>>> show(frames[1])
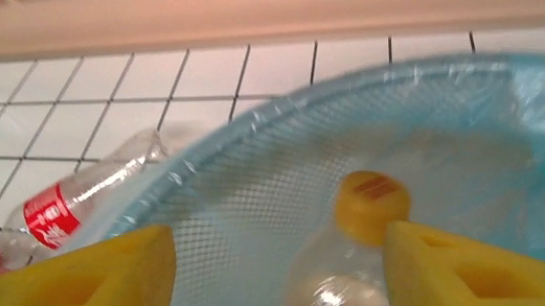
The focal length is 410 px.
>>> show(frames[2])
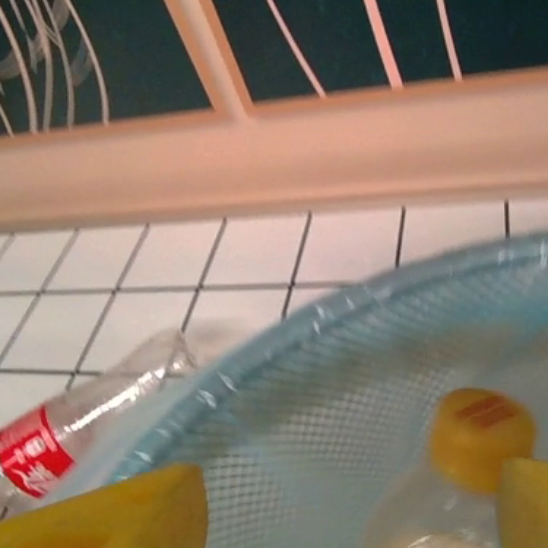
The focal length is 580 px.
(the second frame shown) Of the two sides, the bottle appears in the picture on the left.
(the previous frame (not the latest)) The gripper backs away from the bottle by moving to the right.
